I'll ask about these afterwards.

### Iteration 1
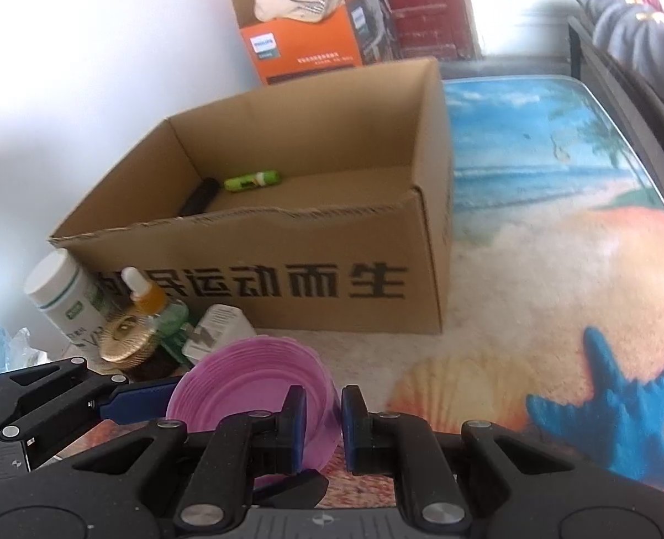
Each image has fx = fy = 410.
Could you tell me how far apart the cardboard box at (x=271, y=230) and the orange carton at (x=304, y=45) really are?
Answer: 123.3 cm
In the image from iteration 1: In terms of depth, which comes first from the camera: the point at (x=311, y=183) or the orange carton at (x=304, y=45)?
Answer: the point at (x=311, y=183)

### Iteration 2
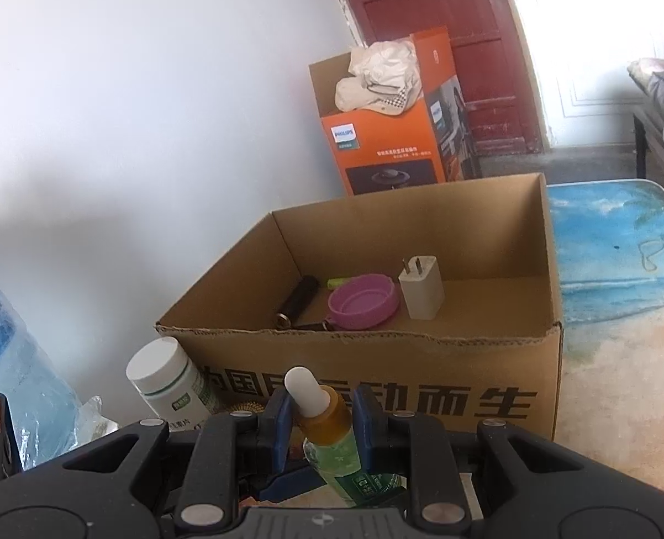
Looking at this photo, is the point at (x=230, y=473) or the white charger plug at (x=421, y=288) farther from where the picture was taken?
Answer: the white charger plug at (x=421, y=288)
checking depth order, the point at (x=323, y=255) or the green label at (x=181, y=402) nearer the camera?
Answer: the green label at (x=181, y=402)
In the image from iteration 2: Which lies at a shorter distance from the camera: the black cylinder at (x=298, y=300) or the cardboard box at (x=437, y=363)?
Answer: the cardboard box
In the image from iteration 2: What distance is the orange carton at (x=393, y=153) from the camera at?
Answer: 136.1 cm

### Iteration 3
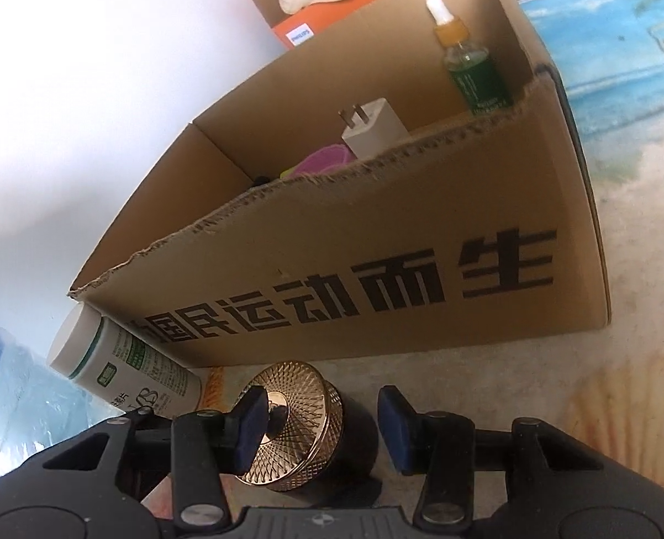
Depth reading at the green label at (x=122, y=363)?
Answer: 22.8 cm
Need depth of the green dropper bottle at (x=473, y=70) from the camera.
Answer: 22.7 cm
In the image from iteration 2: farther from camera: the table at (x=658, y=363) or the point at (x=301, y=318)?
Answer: the point at (x=301, y=318)
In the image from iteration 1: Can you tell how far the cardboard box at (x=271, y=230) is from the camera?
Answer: 21.3 cm
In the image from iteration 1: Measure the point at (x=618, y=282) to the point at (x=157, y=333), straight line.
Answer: 31.5 cm
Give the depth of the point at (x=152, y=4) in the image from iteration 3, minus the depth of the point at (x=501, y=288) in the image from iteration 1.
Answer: 69.2 cm
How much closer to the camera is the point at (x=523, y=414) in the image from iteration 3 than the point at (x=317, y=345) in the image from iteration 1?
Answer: 13.5 cm
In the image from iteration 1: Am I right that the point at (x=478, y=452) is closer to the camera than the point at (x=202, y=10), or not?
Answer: yep
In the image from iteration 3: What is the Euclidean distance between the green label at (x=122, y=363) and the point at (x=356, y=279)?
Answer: 16.9 cm
